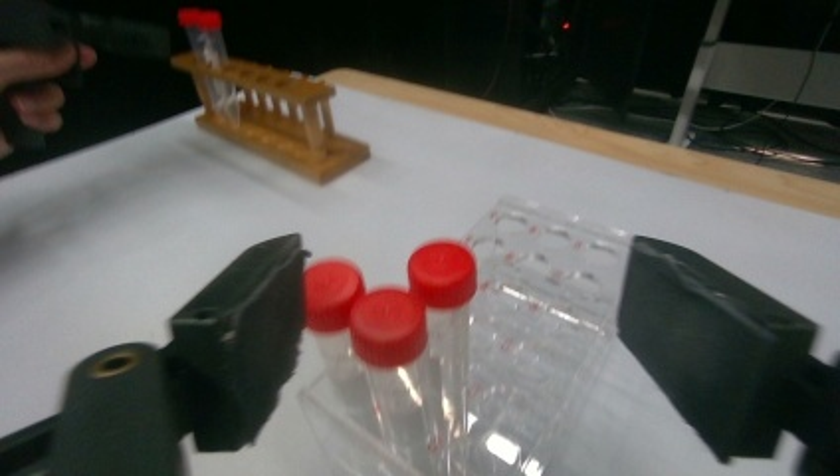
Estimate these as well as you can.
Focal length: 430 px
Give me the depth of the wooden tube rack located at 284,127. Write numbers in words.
forty-eight centimetres

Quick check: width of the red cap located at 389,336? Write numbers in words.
two centimetres

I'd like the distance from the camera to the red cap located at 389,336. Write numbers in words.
eleven centimetres

